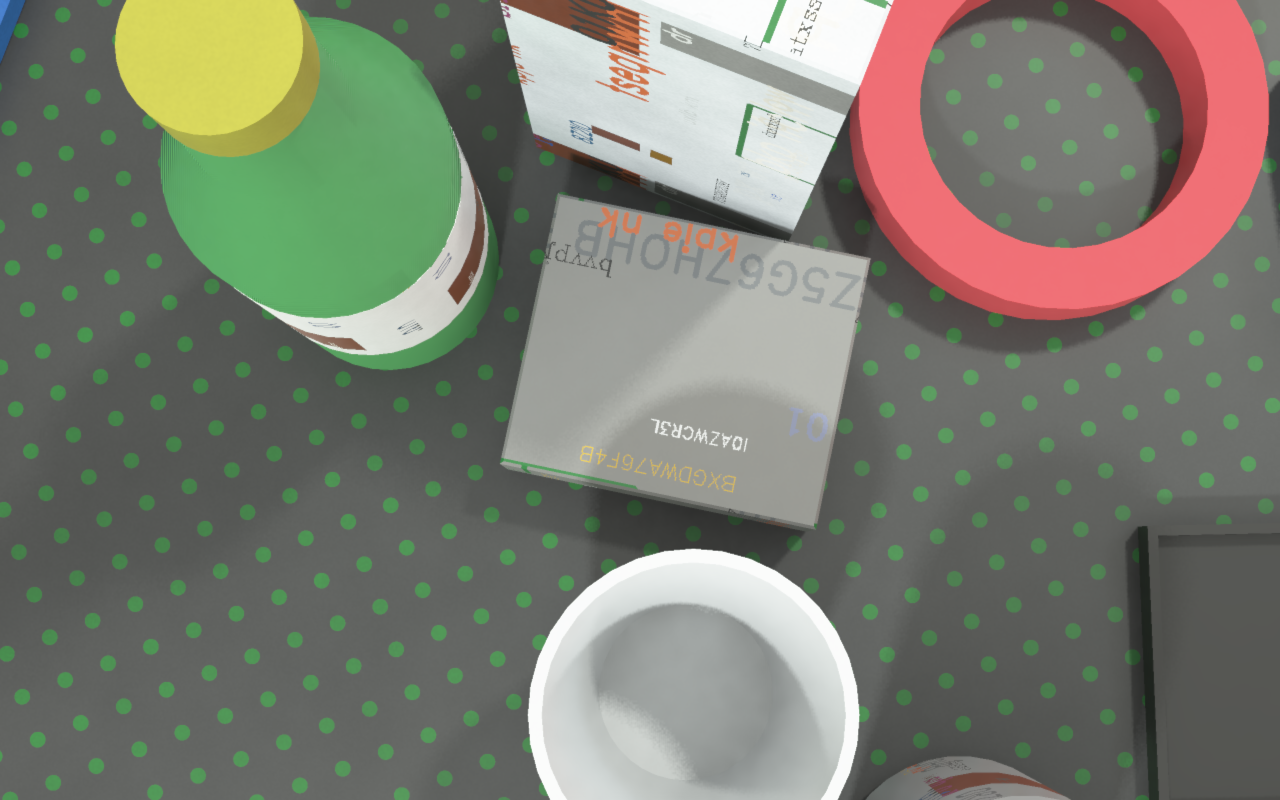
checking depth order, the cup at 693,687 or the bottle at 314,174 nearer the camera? The bottle.
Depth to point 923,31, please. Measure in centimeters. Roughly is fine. 53 cm.
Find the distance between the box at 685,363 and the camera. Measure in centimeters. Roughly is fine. 52 cm.
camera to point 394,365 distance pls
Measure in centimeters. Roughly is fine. 54 cm.
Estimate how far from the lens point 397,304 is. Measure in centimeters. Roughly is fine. 44 cm.
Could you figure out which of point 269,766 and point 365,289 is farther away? Point 269,766.
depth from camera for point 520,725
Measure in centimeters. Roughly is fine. 54 cm.
